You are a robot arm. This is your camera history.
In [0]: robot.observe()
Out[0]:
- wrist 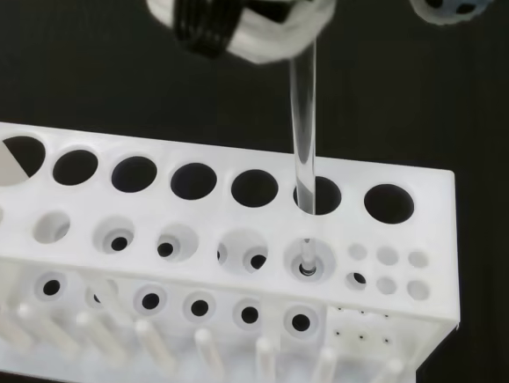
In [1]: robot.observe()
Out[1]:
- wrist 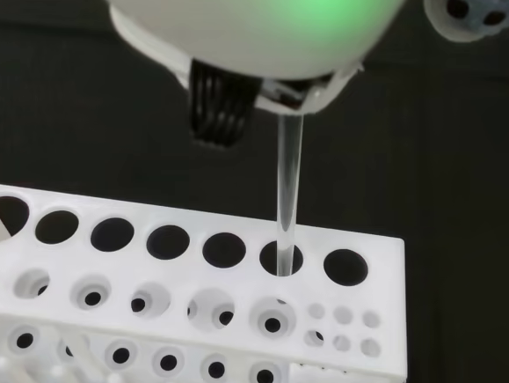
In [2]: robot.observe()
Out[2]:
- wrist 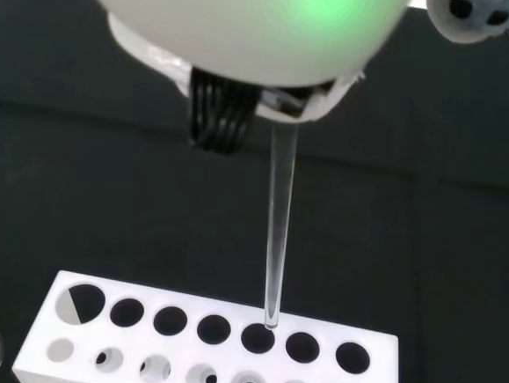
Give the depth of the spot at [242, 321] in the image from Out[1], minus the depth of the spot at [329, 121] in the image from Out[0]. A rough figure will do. -13 cm
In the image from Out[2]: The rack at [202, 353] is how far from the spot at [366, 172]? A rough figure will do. ~30 cm
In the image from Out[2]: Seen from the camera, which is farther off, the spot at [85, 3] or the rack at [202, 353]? the spot at [85, 3]
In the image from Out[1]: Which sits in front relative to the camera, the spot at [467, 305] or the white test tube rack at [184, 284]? the white test tube rack at [184, 284]
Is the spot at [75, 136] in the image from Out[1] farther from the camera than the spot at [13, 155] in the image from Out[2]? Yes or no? no
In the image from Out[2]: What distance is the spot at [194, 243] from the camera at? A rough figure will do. ~49 cm
